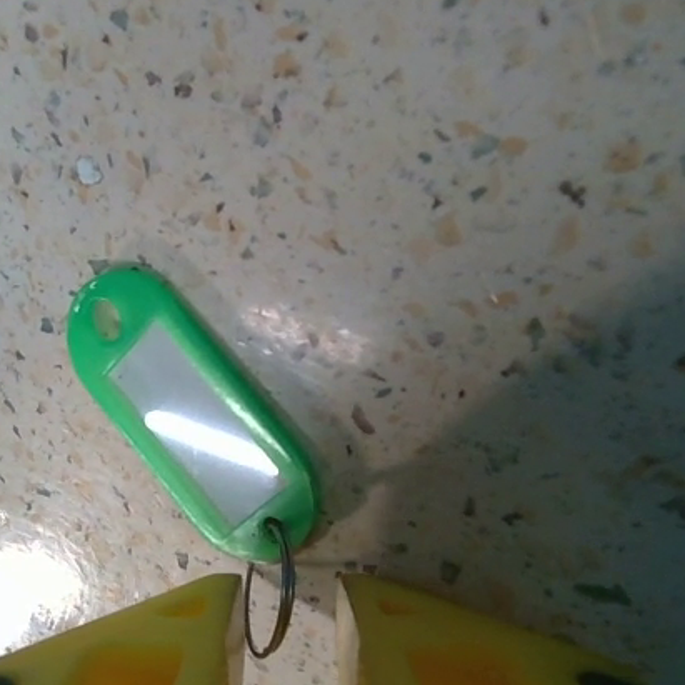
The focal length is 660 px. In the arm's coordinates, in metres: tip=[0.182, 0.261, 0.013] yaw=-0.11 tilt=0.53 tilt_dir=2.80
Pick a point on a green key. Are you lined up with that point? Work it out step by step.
Green key: at (217, 442)
Spot straight below the gripper: (291, 606)
Gap right in the picture ≈ -0.014 m
Gap up in the picture ≈ 0.022 m
Picture right, in the arm's axes = (cos(yaw), sin(yaw)) = (cos(-0.11), sin(-0.11)) = (0.994, -0.110)
Picture up, in the arm's axes = (-sin(yaw), cos(yaw)) = (0.110, 0.994)
Move = gap right · picture right + gap up · picture up = -0.014 · (0.994, -0.110) + 0.022 · (0.110, 0.994) = (-0.011, 0.023) m
Target = tip + move = (0.182, 0.261) + (-0.011, 0.023) = (0.171, 0.284) m
Distance to move = √((-0.011)² + 0.023²) = 0.025 m
Lined up (within 0.02 m)? 0.025 ≥ 0.02, so no
